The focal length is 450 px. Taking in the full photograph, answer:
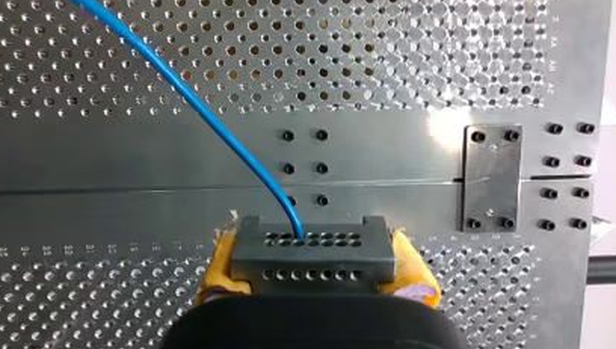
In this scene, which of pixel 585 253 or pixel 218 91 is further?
pixel 585 253

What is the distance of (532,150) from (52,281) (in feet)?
1.51

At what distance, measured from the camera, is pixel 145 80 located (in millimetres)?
397

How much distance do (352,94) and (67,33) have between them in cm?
24.9

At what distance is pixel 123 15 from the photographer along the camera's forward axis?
0.39 metres

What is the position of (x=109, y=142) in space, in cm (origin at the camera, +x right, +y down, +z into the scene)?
(-17.6, -2.8, 40.5)

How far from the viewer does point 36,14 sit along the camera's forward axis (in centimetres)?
38.5

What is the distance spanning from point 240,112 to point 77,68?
0.469 ft

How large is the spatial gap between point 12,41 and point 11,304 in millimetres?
240

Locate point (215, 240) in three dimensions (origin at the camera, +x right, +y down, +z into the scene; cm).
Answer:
(-8.7, 6.2, 42.4)

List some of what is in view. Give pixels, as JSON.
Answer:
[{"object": "blue cable", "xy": [192, 98]}, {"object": "grey block connector", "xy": [313, 247]}]

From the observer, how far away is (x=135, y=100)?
1.310ft

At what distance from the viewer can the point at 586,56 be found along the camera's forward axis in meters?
0.41

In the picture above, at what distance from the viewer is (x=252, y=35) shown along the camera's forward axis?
39.4cm

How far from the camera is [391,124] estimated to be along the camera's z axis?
1.350ft

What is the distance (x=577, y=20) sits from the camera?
1.319ft

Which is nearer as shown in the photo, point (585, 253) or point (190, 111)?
point (190, 111)
